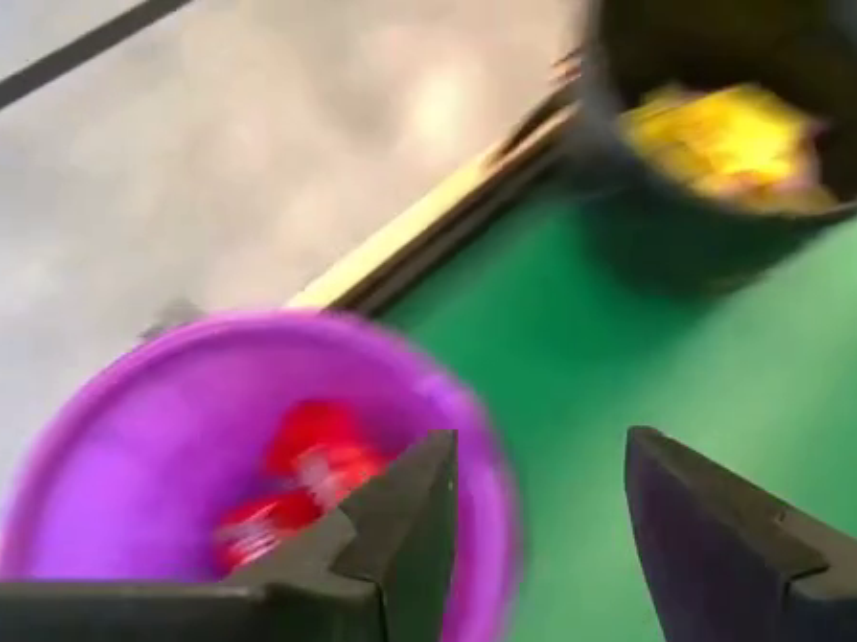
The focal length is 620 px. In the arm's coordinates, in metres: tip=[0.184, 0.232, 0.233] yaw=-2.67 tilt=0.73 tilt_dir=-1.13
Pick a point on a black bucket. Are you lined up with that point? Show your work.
Black bucket: at (819, 50)
Spot straight below the gripper: (515, 526)
Error right in the picture ≈ 0.178 m
Error up in the picture ≈ 0.261 m
Picture right, in the arm's axes = (cos(yaw), sin(yaw)) = (cos(-2.67), sin(-2.67)) = (-0.891, -0.454)
Picture up, in the arm's axes = (-sin(yaw), cos(yaw)) = (0.454, -0.891)
Move = error right × picture right + error up × picture up = 0.178 × (-0.891, -0.454) + 0.261 × (0.454, -0.891) = (-0.040, -0.313) m
Target = tip + move = (0.184, 0.232) + (-0.040, -0.313) = (0.144, -0.081) m
Distance to move = √((-0.040)² + (-0.313)²) = 0.316 m
Lined up (within 0.02 m)? 0.316 ≥ 0.02, so no
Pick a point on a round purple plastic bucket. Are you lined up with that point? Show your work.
Round purple plastic bucket: at (146, 458)
Spot straight below the gripper: (515, 526)
Error right in the picture ≈ -0.145 m
Error up in the picture ≈ 0.029 m
Picture right, in the arm's axes = (cos(yaw), sin(yaw)) = (cos(-2.67), sin(-2.67)) = (-0.891, -0.454)
Picture up, in the arm's axes = (-sin(yaw), cos(yaw)) = (0.454, -0.891)
Move = error right × picture right + error up × picture up = -0.145 × (-0.891, -0.454) + 0.029 × (0.454, -0.891) = (0.142, 0.040) m
Target = tip + move = (0.184, 0.232) + (0.142, 0.040) = (0.326, 0.272) m
Distance to move = √(0.142² + 0.040²) = 0.148 m
Lined up (within 0.02 m)? 0.148 ≥ 0.02, so no
